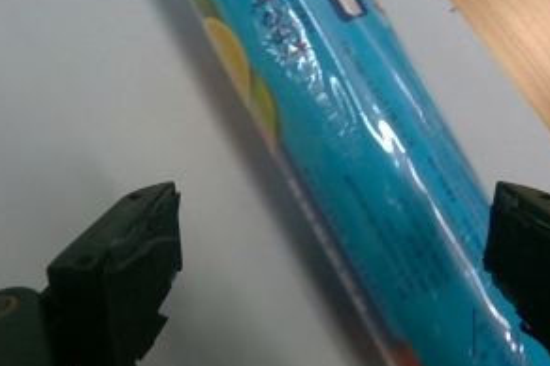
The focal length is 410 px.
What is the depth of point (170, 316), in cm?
15.2
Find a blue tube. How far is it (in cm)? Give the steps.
Location: (323, 74)
Endpoints: (315, 225), (454, 146)
Span in the image = √((454 - 315)² + (225 - 146)²) = 160 px
Actual span ≈ 5.2 cm
Depth = focal length × actual span / span in the image = 410 × 5.2 / 160 = 13.3 cm
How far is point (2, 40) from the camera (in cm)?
15.3
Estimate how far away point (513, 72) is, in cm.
22.5
